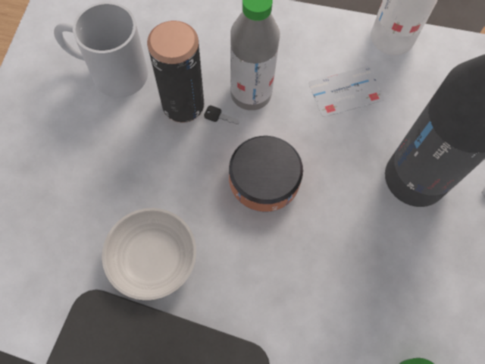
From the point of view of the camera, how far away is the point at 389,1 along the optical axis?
0.624 m

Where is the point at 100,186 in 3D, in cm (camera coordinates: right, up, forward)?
(-16.7, -0.5, 61.4)

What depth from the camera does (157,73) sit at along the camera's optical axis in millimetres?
557

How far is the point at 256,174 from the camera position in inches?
23.08

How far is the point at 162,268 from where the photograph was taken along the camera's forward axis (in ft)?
1.888

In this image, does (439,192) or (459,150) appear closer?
(459,150)

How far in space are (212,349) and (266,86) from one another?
30.1 centimetres

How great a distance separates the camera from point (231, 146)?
637mm

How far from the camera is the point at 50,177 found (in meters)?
0.617

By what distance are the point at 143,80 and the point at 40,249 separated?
0.240 meters

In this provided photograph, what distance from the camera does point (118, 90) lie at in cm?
64.4

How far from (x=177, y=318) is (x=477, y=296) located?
1.081ft

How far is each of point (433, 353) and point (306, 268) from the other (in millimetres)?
159

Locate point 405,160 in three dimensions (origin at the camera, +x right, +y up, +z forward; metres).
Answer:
(0.174, 0.023, 0.556)

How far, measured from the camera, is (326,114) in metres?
0.656

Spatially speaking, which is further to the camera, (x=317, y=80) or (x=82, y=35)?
(x=317, y=80)

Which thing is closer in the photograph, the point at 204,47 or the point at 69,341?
the point at 69,341
